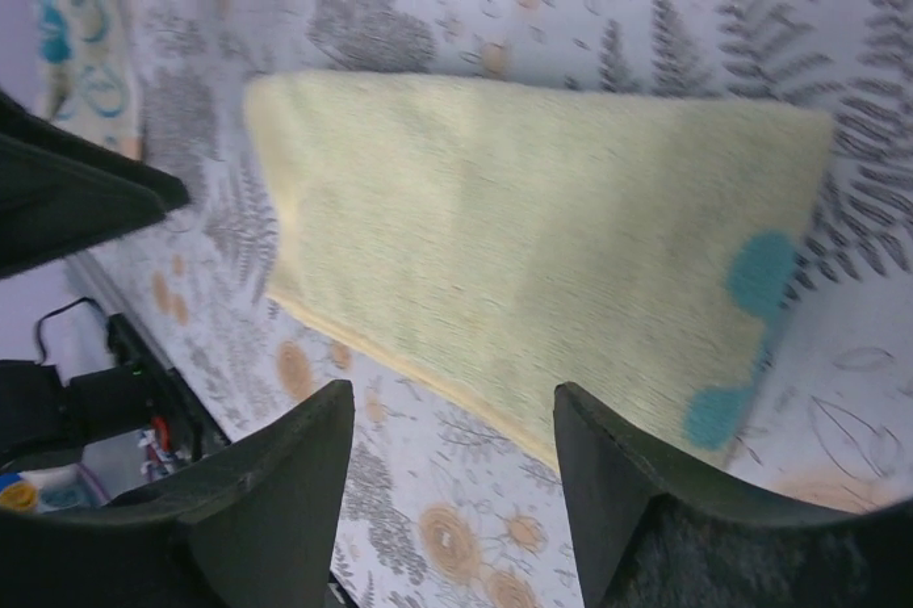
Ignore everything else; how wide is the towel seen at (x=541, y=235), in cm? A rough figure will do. Maybe 12 centimeters.
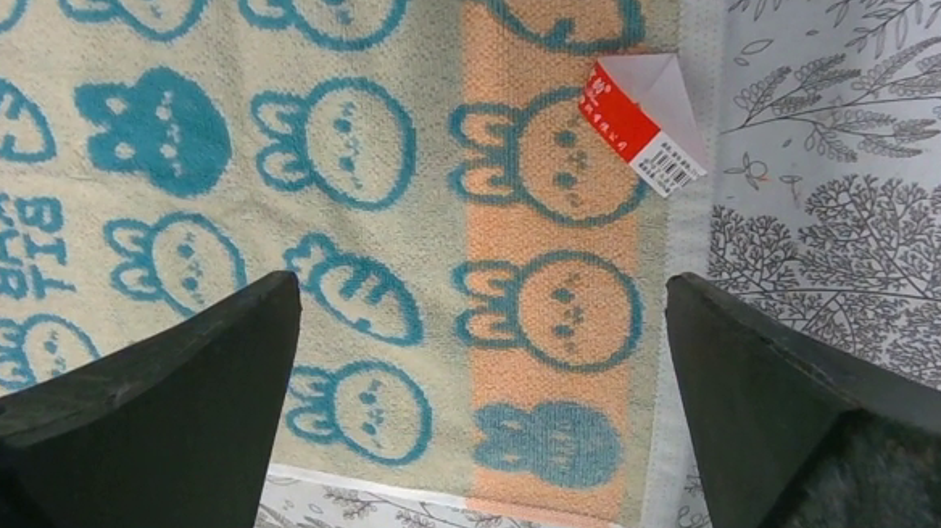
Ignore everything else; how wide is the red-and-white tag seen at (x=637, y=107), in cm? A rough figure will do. Maybe 3 centimeters.
